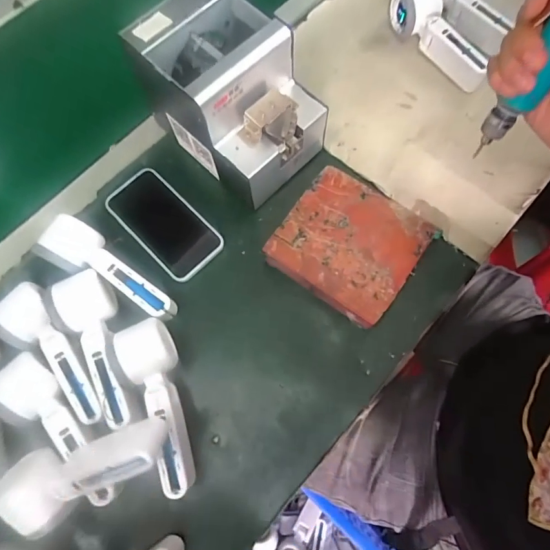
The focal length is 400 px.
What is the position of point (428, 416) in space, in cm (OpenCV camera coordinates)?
(20.5, 18.8, 52.7)

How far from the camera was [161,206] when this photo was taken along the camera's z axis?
474 mm

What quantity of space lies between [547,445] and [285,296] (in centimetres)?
27.1

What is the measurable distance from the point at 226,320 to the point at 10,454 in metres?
0.243

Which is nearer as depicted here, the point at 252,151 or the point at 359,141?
the point at 252,151

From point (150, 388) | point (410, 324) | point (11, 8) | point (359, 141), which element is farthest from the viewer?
point (11, 8)

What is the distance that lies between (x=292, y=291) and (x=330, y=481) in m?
0.266

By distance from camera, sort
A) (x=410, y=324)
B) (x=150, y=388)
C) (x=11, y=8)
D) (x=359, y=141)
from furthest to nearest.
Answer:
(x=11, y=8) → (x=359, y=141) → (x=410, y=324) → (x=150, y=388)

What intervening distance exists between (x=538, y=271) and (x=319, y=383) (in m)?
0.746

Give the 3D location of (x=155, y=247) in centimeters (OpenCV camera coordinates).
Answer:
(-13.8, -3.2, 46.3)

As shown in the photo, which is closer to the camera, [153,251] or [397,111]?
[153,251]

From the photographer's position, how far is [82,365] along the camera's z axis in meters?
0.399

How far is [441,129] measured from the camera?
0.503m

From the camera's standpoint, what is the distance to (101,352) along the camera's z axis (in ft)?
1.315

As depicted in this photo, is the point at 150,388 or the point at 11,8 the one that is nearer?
the point at 150,388

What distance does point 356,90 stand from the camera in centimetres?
53.1

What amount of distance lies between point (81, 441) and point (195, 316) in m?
0.158

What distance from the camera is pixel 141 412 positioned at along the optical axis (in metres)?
0.389

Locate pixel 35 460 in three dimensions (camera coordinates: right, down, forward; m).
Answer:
(-0.215, 0.167, 0.365)

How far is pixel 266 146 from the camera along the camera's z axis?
1.371 ft

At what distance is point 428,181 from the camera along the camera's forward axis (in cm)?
48.0

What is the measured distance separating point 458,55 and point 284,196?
289mm

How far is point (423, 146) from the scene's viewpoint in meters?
0.495
